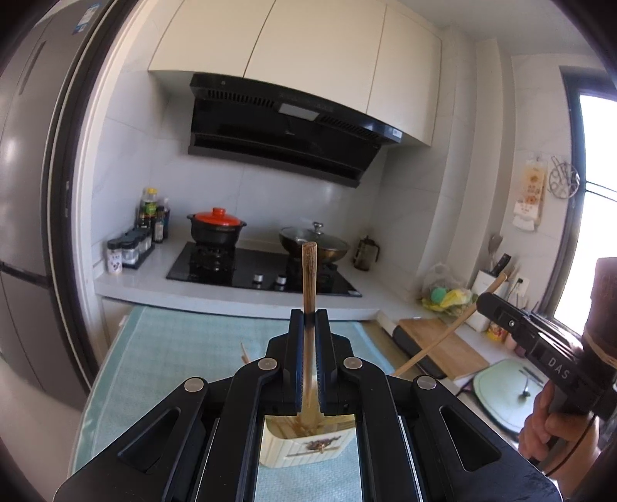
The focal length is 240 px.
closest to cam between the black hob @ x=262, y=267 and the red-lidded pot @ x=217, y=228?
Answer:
the red-lidded pot
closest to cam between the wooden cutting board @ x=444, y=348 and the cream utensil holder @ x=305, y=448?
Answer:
the cream utensil holder
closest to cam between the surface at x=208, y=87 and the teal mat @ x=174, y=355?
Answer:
the teal mat @ x=174, y=355
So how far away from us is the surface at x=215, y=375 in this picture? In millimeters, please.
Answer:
466 millimeters
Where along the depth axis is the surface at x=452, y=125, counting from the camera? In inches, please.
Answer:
31.7 inches
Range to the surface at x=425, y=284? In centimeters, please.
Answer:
96.9 centimeters
